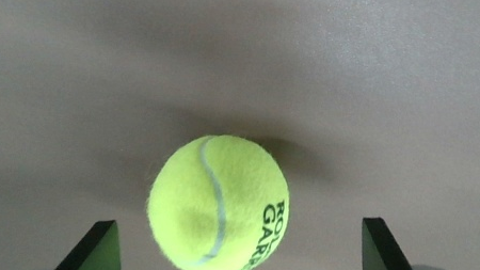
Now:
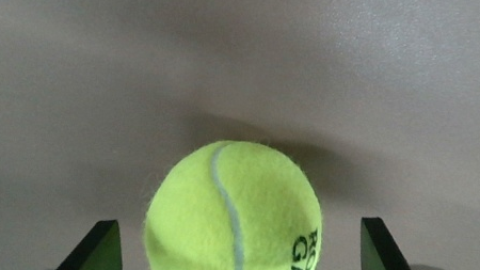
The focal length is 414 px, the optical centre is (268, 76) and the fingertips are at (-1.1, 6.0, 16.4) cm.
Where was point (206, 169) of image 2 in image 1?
[196, 155]
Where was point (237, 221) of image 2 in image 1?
[220, 191]
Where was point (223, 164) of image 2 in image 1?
[209, 151]
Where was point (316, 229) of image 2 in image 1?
[283, 201]
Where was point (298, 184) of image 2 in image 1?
[268, 165]
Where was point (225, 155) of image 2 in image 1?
[211, 144]
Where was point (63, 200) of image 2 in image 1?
[63, 189]
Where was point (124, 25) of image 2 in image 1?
[121, 38]
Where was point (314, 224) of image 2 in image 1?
[281, 196]
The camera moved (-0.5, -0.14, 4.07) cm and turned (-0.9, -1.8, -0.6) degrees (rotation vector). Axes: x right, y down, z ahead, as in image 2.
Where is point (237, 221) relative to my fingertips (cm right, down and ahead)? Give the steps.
In image 1: (220, 191)
Lens distortion: small
With the camera's turn undone = (220, 191) rotated by (0.9, 1.8, 0.6) degrees = (232, 183)
Parallax in y = 183 - 221 = -38 px
Pixels from centre = 183 - 76 = 107 px
Depth = (focal length × move down - pixels from centre × move ahead) / parallax = (414 × (-0.14) - 107 × 4.07) / (-38) = (-57.96 - 435.49) / (-38) = -493.45 / (-38) = 13.0 cm
Right of the camera = (x - centre x) × depth / focal length = (237 - 268) × 13.0 / 414 = -1.0 cm
Down from the camera = (y - centre y) × depth / focal length = (221 - 76) × 13.0 / 414 = 4.6 cm
From the fingertips = (right, down, depth) - fingertips = (-1.0, 4.6, 13.0) - (-1.1, 6.0, 16.4) = (0.1, -1.4, -3.4) cm
Between the fingers? maybe
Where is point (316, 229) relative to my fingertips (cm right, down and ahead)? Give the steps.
In image 1: (283, 201)
Lens distortion: small
With the camera's turn undone = (283, 201) rotated by (0.9, 1.8, 0.6) degrees = (295, 194)
Parallax in y = 194 - 229 = -35 px
Pixels from centre = 194 - 76 = 118 px
Depth = (focal length × move down - pixels from centre × move ahead) / parallax = (414 × (-0.14) - 118 × 4.07) / (-35) = (-57.96 - 480.26) / (-35) = -538.22 / (-35) = 15.4 cm
Right of the camera = (x - centre x) × depth / focal length = (316 - 268) × 15.4 / 414 = 1.8 cm
Down from the camera = (y - centre y) × depth / focal length = (229 - 76) × 15.4 / 414 = 5.7 cm
From the fingertips = (right, down, depth) - fingertips = (1.8, 5.7, 15.4) - (-1.1, 6.0, 16.4) = (2.9, -0.3, -1.0) cm
Between the fingers? maybe
